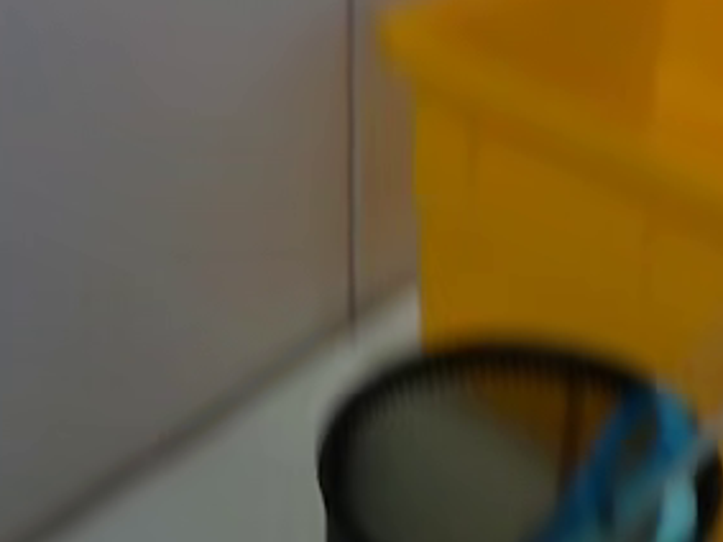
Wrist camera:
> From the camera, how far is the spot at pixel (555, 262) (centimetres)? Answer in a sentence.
The depth is 42.7 cm.
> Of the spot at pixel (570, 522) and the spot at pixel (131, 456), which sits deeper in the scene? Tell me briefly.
The spot at pixel (131, 456).
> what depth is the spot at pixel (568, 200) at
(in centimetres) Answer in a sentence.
I'd say 41.2 cm.
